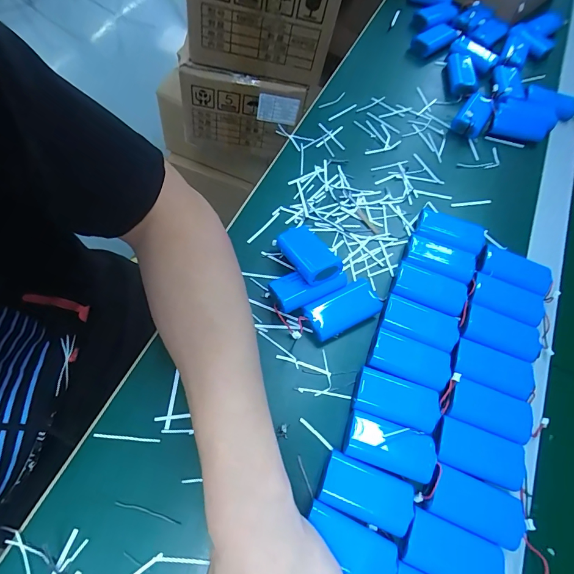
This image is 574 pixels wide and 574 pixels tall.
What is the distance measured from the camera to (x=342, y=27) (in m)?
0.81

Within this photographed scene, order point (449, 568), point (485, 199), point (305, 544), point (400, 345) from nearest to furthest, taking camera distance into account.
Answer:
point (305, 544) → point (449, 568) → point (400, 345) → point (485, 199)

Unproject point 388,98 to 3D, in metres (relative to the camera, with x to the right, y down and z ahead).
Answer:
(0.136, -0.254, 0.498)

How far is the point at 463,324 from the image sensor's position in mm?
348

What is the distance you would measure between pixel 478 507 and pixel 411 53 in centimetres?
56.5

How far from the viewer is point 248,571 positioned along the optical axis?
0.698 ft

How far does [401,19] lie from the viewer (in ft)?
1.94

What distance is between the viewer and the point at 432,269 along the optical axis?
36.9cm

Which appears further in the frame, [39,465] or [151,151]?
[39,465]

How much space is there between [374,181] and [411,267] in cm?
12.6

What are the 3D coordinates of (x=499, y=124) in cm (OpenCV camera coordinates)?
(27.0, -20.7, 47.1)

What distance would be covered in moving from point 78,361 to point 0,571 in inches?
7.33

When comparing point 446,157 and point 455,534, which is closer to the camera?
point 455,534

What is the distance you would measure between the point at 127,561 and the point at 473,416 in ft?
0.93

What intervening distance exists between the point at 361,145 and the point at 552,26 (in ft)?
1.39

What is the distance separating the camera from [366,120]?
1.558 ft

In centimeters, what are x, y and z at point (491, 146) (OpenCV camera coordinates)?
(25.9, -17.7, 46.8)

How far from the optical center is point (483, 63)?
52.8 centimetres

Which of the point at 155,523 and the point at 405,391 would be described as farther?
the point at 405,391

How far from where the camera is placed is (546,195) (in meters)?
0.48

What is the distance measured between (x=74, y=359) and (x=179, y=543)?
0.22 meters

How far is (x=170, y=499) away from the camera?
27.4cm

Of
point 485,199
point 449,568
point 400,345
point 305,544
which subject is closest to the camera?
point 305,544
